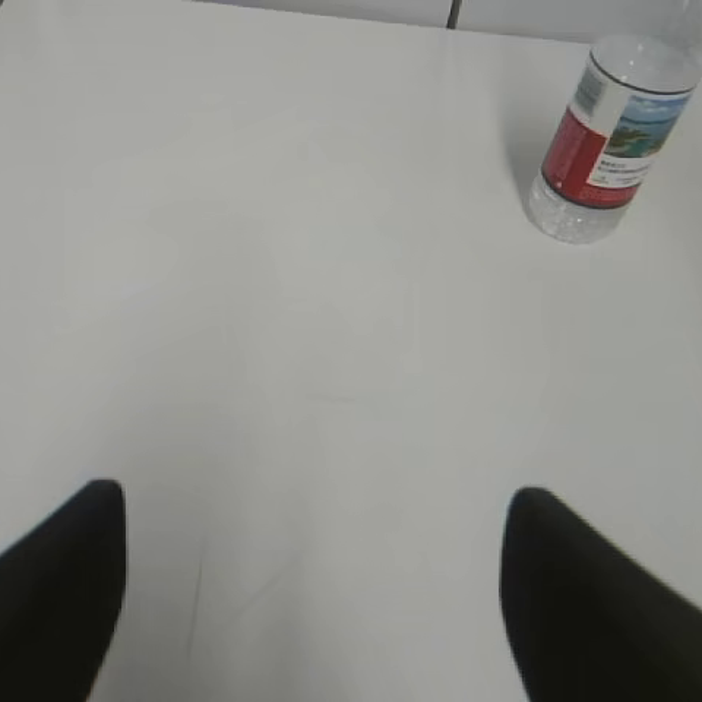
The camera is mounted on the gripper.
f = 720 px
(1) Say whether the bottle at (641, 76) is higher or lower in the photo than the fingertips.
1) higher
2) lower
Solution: 1
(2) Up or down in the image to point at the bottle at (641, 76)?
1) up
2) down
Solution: 1
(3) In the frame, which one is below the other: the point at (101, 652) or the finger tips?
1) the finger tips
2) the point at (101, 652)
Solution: 2
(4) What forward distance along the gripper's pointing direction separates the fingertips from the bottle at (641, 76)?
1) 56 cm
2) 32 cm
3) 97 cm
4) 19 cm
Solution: 2
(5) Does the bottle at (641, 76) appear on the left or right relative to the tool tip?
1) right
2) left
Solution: 1
